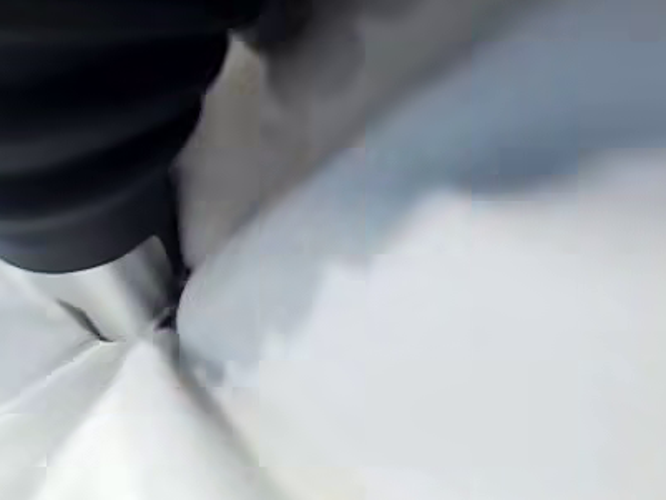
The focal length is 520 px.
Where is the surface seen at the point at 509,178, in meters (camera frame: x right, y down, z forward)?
(0.021, -0.009, 0.063)

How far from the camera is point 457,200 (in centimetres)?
6.8

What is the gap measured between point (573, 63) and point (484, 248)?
24 millimetres

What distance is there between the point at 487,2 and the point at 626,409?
0.064 meters

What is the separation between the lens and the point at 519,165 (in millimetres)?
62

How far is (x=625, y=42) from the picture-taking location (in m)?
0.070

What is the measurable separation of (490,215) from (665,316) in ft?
0.072

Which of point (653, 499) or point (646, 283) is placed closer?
point (646, 283)

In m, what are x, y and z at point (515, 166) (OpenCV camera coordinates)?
(0.022, -0.010, 0.062)

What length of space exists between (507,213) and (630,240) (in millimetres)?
13

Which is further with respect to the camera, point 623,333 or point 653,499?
point 653,499

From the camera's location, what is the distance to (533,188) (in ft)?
0.202

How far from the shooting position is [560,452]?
0.086m

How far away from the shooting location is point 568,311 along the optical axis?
62 mm

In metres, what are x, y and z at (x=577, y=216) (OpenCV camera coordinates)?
(0.028, -0.004, 0.060)

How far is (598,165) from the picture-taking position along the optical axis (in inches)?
2.27

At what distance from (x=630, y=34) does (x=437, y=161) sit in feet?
0.099

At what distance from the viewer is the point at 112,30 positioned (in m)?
0.085

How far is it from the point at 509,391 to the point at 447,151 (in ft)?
0.111

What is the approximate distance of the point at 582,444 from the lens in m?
0.086
